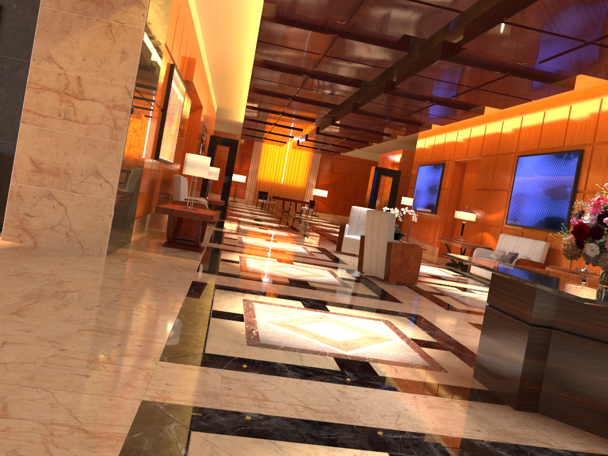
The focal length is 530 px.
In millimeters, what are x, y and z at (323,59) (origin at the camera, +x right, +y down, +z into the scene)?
(332, -2456, 8774)

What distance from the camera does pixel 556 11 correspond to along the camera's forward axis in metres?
5.36

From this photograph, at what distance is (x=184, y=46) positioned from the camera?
905 cm

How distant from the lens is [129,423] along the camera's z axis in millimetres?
2020

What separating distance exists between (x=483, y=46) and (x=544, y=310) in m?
4.75

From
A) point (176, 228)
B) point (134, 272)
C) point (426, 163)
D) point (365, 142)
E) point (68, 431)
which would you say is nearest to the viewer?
point (68, 431)

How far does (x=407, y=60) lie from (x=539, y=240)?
14.8 ft

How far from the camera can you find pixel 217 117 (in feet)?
88.8

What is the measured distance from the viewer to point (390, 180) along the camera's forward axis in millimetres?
19189

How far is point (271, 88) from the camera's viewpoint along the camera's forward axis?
12090 mm

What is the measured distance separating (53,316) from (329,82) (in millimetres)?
8103

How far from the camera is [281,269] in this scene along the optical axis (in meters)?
6.79

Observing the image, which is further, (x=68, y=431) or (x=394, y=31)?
(x=394, y=31)

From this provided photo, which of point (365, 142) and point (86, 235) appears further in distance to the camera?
point (365, 142)

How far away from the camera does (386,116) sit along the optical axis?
44.3 feet

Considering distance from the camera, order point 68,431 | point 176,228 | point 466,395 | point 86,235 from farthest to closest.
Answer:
point 176,228
point 86,235
point 466,395
point 68,431

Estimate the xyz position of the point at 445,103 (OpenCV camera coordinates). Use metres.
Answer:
(2.87, -2.11, 10.70)

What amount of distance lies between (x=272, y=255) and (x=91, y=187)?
3.36 metres

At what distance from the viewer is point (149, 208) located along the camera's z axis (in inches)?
326

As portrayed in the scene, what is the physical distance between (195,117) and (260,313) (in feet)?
32.3

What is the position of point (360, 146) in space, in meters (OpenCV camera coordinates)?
(2.22, -2.35, 20.64)

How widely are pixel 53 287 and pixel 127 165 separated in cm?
214

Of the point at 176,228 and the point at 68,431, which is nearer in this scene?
the point at 68,431
